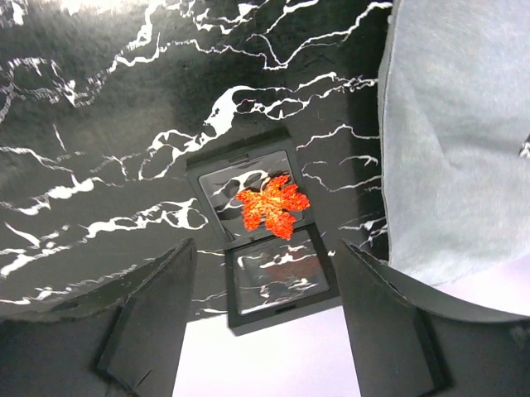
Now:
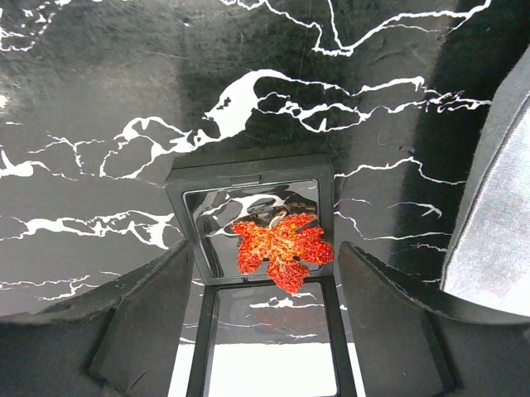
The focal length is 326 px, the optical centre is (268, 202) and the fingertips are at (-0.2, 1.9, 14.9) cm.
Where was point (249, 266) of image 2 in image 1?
[252, 223]
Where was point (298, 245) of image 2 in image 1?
[283, 199]
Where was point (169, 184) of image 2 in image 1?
[188, 172]
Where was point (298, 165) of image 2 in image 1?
[270, 143]
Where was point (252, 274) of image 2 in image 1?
[257, 232]
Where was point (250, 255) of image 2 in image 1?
[252, 214]
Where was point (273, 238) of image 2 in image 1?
[265, 198]
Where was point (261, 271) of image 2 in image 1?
[262, 228]
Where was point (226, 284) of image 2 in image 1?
[239, 246]
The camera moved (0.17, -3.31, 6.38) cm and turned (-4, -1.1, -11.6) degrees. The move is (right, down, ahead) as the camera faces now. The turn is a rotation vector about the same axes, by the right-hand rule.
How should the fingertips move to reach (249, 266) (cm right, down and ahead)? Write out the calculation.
Same point in image 1: (252, 223)
Lens distortion: small
With the camera's turn undone = (252, 223) rotated by (4, 1.1, 11.6) degrees = (257, 197)
Parallax in y = 197 - 266 = -69 px
Pixels from centre = 197 - 202 = -5 px
Depth = (focal length * move down - pixels from centre * move ahead) / parallax = (326 * (-3.31) - (-5) * 6.38) / (-69) = (-1079.06 - (-31.9)) / (-69) = -1047.16 / (-69) = 15.2 cm
Right of the camera = (x - centre x) * depth / focal length = (249 - 268) * 15.2 / 326 = -0.9 cm
Down from the camera = (y - centre y) * depth / focal length = (266 - 202) * 15.2 / 326 = 3.0 cm
Offset = (right, down, depth) - fingertips = (-0.9, 3.0, 15.2) - (-0.2, 1.9, 14.9) = (-0.7, 1.1, 0.3) cm
Between the fingers? yes
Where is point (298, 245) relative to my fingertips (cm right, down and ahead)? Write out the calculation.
Same point in image 1: (283, 199)
Lens distortion: small
With the camera's turn undone = (283, 199) rotated by (4, 1.1, 11.6) degrees = (292, 180)
Parallax in y = 180 - 245 = -65 px
Pixels from centre = 180 - 202 = -22 px
Depth = (focal length * move down - pixels from centre * move ahead) / parallax = (326 * (-3.31) - (-22) * 6.38) / (-65) = (-1079.06 - (-140.36)) / (-65) = -938.7 / (-65) = 14.4 cm
Right of the camera = (x - centre x) * depth / focal length = (298 - 268) * 14.4 / 326 = 1.3 cm
Down from the camera = (y - centre y) * depth / focal length = (245 - 202) * 14.4 / 326 = 1.9 cm
Offset = (right, down, depth) - fingertips = (1.3, 1.9, 14.4) - (-0.2, 1.9, 14.9) = (1.5, 0.0, -0.5) cm
Between the fingers? yes
